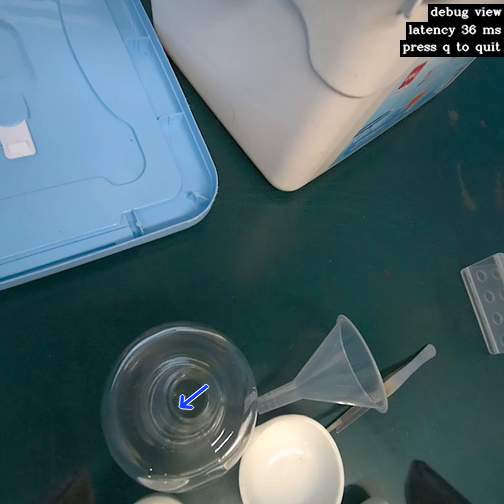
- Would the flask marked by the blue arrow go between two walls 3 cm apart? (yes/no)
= no
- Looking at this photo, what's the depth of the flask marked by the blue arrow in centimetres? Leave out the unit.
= 14.7
